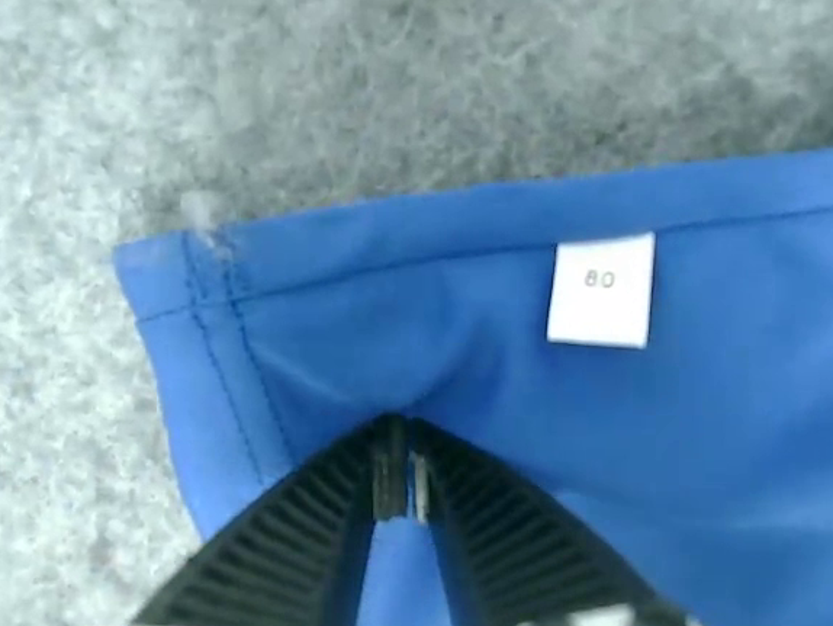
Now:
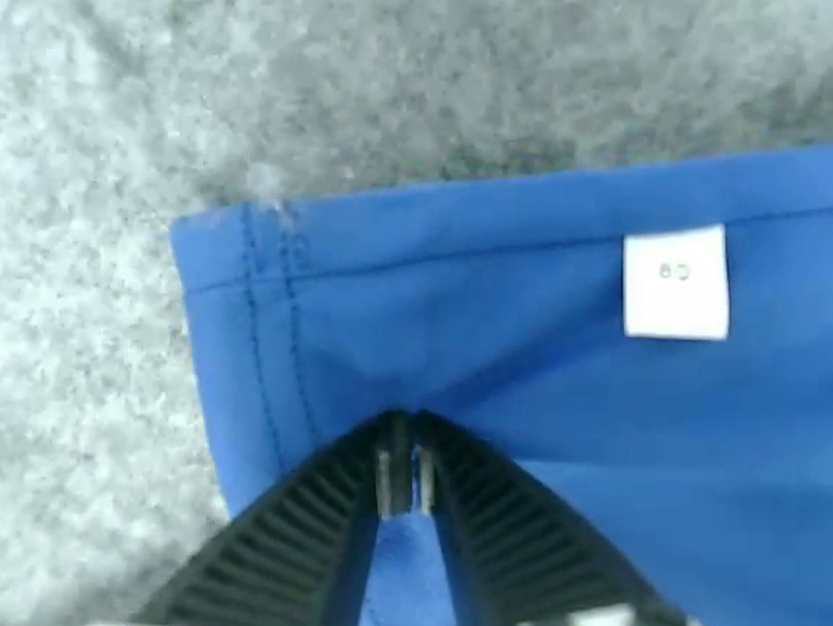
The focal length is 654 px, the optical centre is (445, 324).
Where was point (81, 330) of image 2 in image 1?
out of view
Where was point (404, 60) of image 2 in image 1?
[120, 200]
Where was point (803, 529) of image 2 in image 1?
hidden
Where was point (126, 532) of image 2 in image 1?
out of view
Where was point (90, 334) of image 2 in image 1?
out of view
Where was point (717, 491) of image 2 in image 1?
hidden
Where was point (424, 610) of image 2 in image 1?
out of view
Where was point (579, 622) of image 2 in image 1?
on the gripper
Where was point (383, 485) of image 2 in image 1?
moved
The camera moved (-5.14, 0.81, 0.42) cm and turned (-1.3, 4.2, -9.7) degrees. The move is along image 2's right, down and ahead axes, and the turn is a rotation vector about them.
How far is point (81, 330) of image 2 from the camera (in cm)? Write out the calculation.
Same point in image 1: out of view, so can't triangulate
Depth by eye ~ 11.6 cm
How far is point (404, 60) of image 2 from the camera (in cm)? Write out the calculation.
Same point in image 1: (120, 200)
Lens distortion: small
With the camera's turn undone = (120, 200) rotated by (1.3, -4.2, 9.7) degrees = (84, 120)
Disparity in x = 84 - 404 = -320 px
Pixels from centre = 84 - 445 = -361 px
Depth = (focal length * move right - pixels from centre * move ahead) / disparity = (654 * (-5.14) - (-361) * 0.42) / (-320) = (-3361.56 - (-151.62)) / (-320) = -3209.94 / (-320) = 10.0 cm
